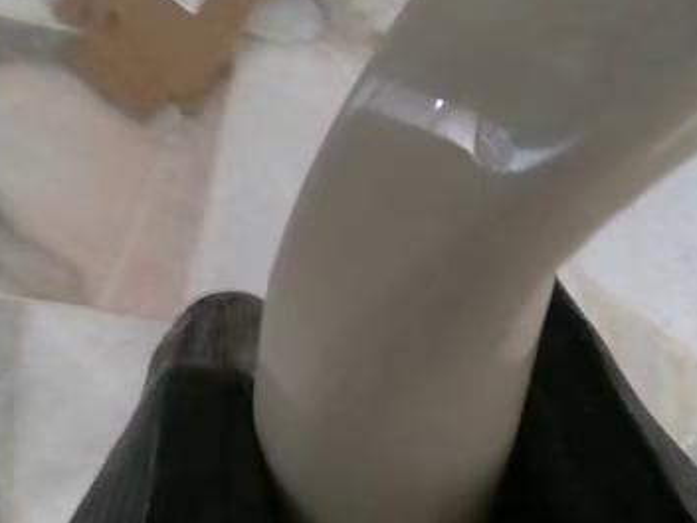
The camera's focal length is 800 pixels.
What's the as-the-crow-flies distance from the surface at (80, 415) to the surface at (652, 339) (centimetres)? 49.5 cm
Now find how far the surface at (189, 226) is from the surface at (183, 282). Report lengths in centimetres. 4.9 cm
What's the range from the camera to the surface at (80, 415) (centimetres)? 65.3 cm
How far is the surface at (99, 290) from where the picture was taken (centimetres)? 67.7 cm
